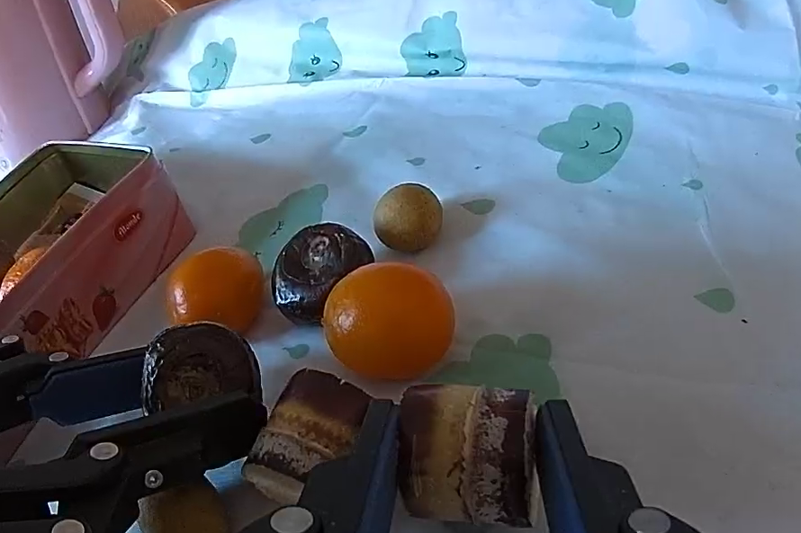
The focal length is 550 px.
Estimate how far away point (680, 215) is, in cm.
20.4
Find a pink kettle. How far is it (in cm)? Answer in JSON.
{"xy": [24, 13], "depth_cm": 30.4}
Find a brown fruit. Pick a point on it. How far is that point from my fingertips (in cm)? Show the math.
Where the fingertips would meet: pixel (468, 425), depth ≈ 12.9 cm
Brown fruit: pixel (409, 211), depth ≈ 20.3 cm
Ahead = object depth - fingertip depth = 20.3 - 12.9 = 7.4 cm
Right of the fingertips ≈ -2.1 cm
Down from the fingertips ≈ -5.9 cm
Distance = √(ahead² + right² + down²) = √(7.4² + (-2.1)² + (-5.9)²) = 9.7 cm
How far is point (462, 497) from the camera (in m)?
0.11
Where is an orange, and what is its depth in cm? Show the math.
Pixel: (390, 321)
Opposite edges: (322, 321), (454, 321)
Apparent span = 454 - 322 = 132 px
Physical span ≈ 3.9 cm
Depth = focal length · physical span / apparent span = 550 · 3.9 / 132 = 16.2 cm
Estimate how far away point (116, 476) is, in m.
0.10
